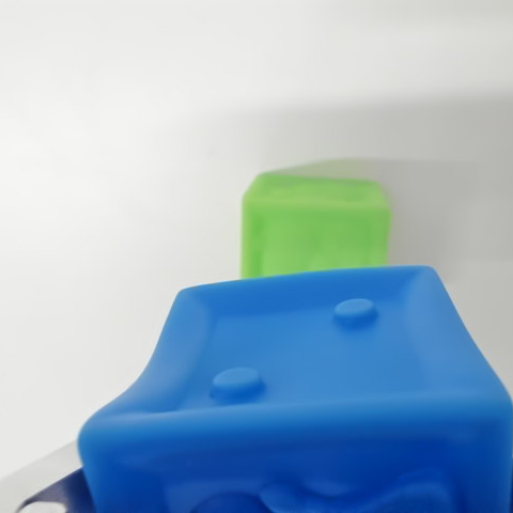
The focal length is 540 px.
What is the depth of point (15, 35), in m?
0.224
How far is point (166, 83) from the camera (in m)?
0.229
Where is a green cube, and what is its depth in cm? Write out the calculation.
Position in the image: (305, 223)
Edges: (243, 225), (388, 225)
Size in pixels = 388 − 243 = 145 px
Real size ≈ 5.2 cm
Distance = focal length × real size / size in pixels = 540 × 5.2 / 145 = 19.4 cm
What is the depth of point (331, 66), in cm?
22.7
